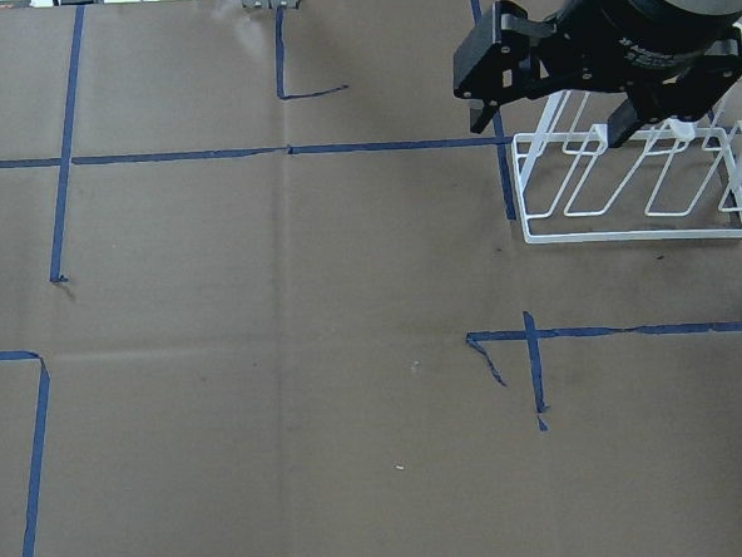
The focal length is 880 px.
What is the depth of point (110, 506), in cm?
82.8
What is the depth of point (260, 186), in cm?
96.3
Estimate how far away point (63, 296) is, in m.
0.922
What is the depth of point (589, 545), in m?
0.787
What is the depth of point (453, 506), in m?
0.806
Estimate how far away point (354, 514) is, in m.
0.809
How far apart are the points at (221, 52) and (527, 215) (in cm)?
41.1
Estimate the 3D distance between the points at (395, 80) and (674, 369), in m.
0.446
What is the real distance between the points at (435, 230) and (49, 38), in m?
0.535
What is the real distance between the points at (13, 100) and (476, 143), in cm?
54.2
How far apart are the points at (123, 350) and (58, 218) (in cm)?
17.9
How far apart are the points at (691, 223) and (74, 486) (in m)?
0.683
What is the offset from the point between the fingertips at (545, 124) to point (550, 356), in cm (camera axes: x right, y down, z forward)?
9.9, 15.0, 29.5
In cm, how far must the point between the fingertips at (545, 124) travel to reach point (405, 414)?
34.9
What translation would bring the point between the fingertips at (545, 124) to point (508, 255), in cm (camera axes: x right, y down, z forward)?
7.1, 4.4, 34.3
